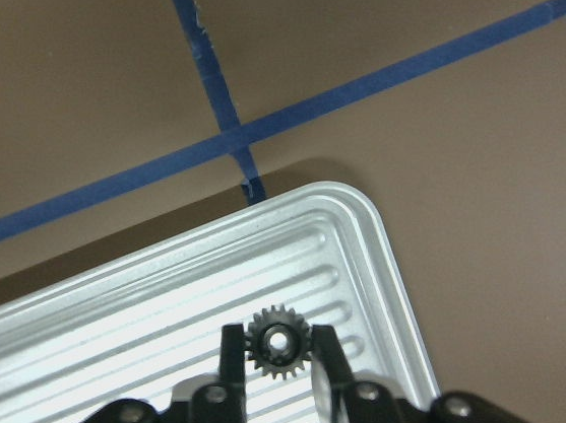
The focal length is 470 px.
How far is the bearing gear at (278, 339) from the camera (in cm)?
14.5
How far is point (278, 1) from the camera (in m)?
0.216
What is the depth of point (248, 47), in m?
0.217
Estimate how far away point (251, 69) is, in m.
0.219
